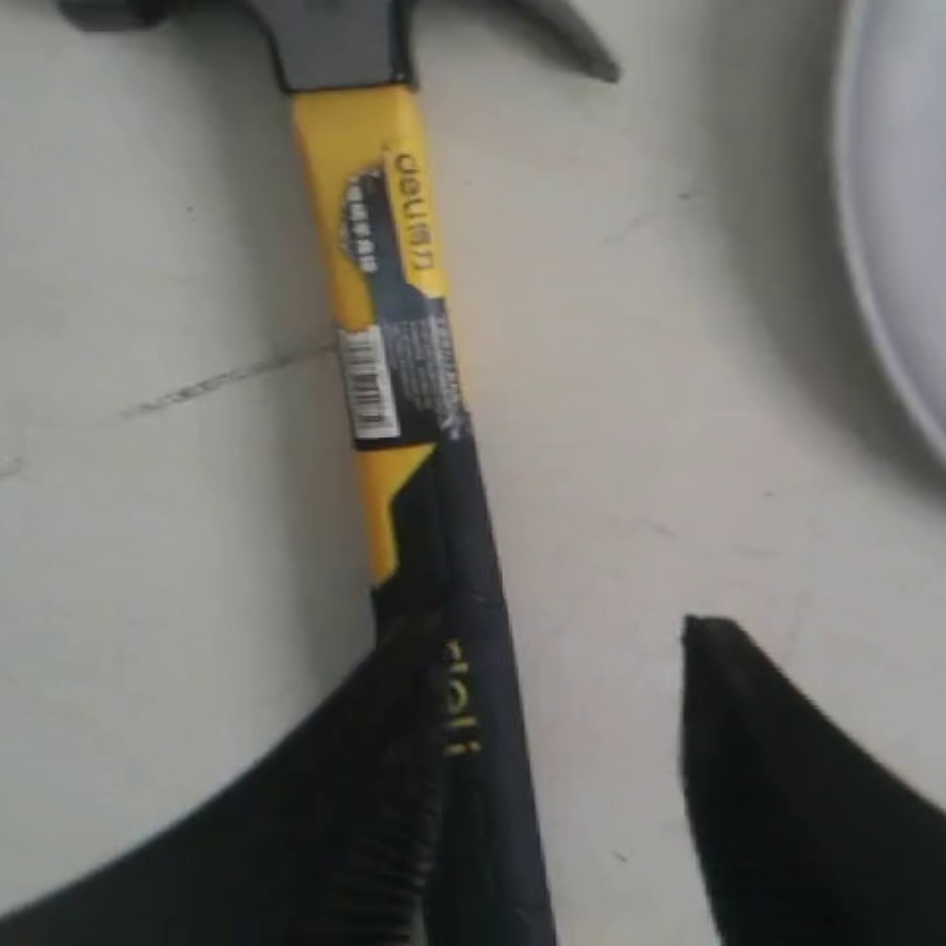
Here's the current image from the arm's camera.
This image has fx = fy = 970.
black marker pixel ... not in view
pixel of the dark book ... not visible
